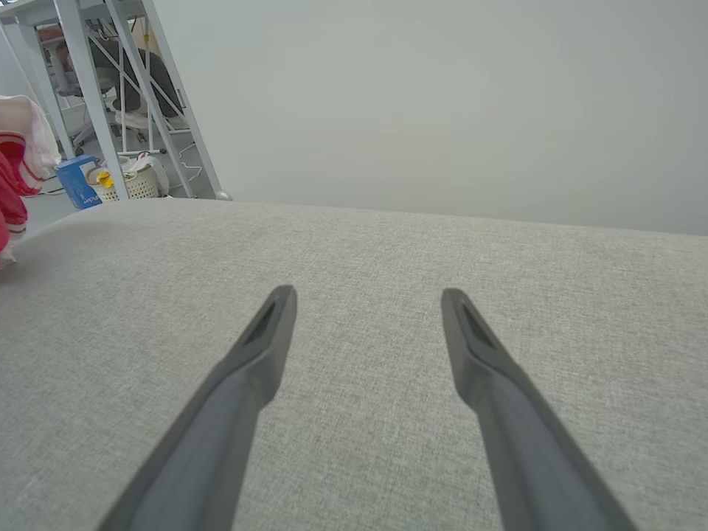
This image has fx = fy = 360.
sensor-to-surface at [535, 355] distance (meters) = 0.184
the pale wall at [475, 103] distance to camera (meters) = 0.443
viewer distance to the surface at [256, 487] (meters) = 0.142
depth at the surface at [426, 185] (meters) = 0.536
viewer distance to the surface at [18, 235] (meters) = 0.329
camera depth of the surface at [474, 278] (meters) = 0.238
